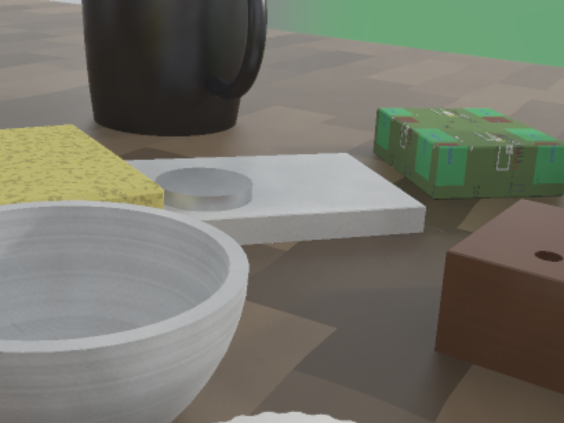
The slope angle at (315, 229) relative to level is 90°.
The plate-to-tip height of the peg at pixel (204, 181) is 6 mm.
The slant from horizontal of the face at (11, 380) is 81°.
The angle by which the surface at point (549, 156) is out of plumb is 0°.
